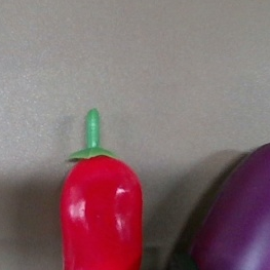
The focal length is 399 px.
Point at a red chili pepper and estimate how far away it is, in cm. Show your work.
Pixel: (102, 250)
Opposite edges: (60, 231), (142, 231)
Apparent size = 142 - 60 = 82 px
Physical size ≈ 3.1 cm
Depth = focal length · physical size / apparent size = 399 · 3.1 / 82 = 15.1 cm
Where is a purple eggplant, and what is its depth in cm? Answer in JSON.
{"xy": [257, 234], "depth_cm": 14.6}
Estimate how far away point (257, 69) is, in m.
0.192
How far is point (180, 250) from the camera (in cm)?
17.6
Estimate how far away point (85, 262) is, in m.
0.143
